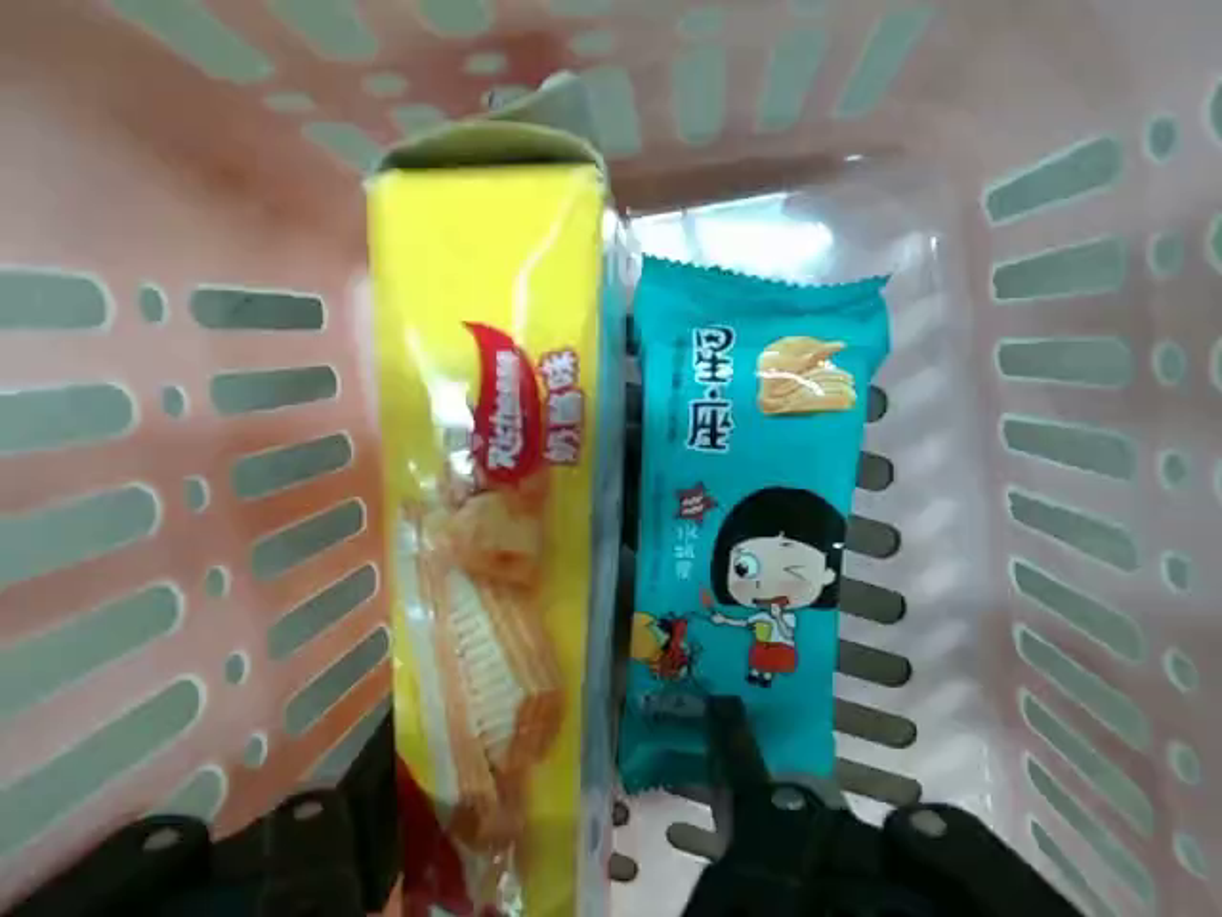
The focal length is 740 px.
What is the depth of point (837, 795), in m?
0.110
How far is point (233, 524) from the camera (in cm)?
14.1
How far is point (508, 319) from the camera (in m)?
0.097
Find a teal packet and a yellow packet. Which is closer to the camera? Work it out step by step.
Teal packet: pixel (757, 367), depth ~ 15.7 cm
Yellow packet: pixel (499, 295), depth ~ 9.7 cm
Compare the depths: 9.7 < 15.7
Closer to the camera: yellow packet
